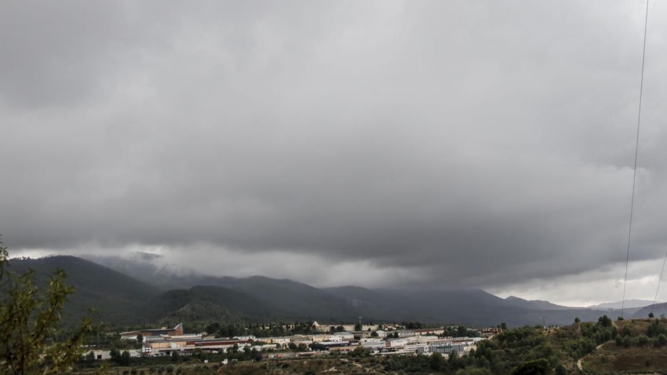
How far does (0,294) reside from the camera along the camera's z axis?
42.2 feet

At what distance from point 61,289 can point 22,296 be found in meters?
0.76

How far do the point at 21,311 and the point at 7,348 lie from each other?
2.57 ft

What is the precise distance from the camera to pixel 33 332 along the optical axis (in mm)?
11891

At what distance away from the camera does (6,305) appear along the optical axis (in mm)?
11805

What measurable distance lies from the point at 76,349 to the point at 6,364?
1.38 meters

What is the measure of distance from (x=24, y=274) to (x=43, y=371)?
7.10 ft

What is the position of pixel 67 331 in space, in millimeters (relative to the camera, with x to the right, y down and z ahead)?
(-6233, 3387, 12852)

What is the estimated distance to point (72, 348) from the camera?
12406mm

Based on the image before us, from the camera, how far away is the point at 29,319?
12109 mm

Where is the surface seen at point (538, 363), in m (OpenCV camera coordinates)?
(25.89, 22.14, 69.12)

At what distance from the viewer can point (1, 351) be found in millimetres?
11602

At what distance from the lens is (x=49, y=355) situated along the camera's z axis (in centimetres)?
1220

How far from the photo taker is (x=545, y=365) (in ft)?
231

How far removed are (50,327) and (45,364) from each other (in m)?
1.18

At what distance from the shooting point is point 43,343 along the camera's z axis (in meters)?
12.0

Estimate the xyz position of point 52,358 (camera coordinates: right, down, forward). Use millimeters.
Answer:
(-6237, 3788, 12172)

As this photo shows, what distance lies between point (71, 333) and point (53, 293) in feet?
4.60
